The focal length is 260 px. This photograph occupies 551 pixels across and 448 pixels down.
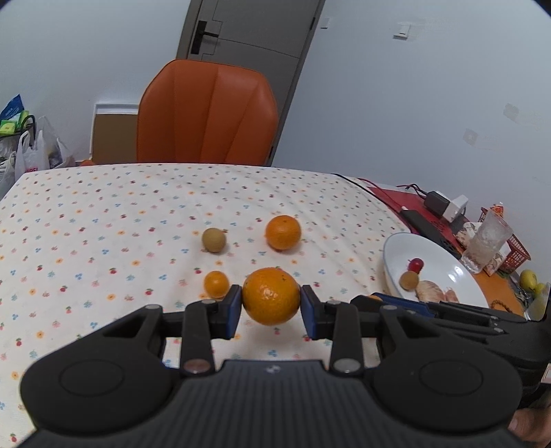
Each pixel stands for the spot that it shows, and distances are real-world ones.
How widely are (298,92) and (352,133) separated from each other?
71.6 cm

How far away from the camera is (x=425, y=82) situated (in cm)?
81.7

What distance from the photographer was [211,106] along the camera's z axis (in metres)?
0.833

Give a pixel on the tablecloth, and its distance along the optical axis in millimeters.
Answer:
(103,220), 265 millimeters

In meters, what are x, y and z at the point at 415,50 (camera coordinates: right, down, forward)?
(0.652, -0.819, 0.815)

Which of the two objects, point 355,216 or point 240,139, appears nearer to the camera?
point 355,216

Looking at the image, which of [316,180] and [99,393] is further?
[316,180]

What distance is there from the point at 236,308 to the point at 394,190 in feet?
2.114

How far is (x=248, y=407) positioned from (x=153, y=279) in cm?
21.4

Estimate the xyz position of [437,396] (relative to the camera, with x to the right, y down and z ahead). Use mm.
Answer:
(39, 39, 41)

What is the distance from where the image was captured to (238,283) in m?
0.257

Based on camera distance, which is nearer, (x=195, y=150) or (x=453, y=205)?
(x=453, y=205)

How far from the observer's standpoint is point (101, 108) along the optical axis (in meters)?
1.275

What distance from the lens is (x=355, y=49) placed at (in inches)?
45.31

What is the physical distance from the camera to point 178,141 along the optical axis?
0.842m

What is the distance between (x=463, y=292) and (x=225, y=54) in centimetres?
178.1

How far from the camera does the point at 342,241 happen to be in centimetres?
36.5

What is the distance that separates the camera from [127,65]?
3.923ft
